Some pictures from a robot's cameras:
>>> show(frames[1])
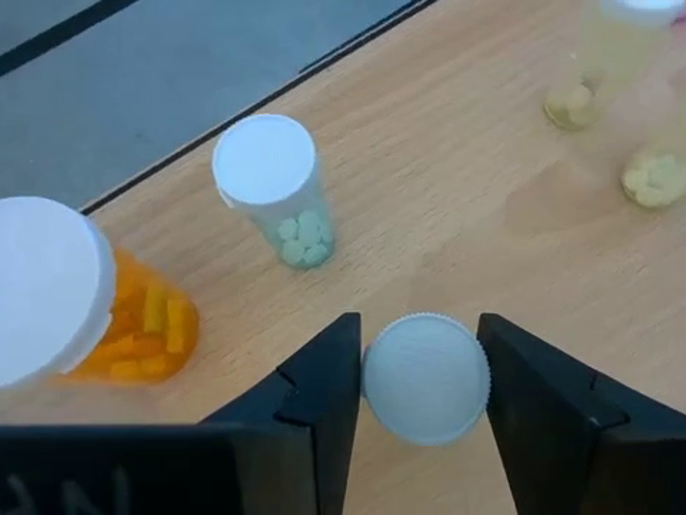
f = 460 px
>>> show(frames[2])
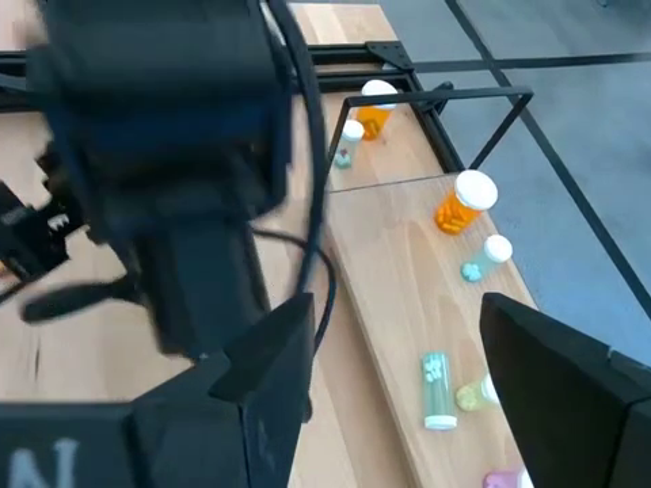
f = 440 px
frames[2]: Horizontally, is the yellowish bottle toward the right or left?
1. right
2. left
1
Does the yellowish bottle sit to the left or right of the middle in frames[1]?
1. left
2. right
2
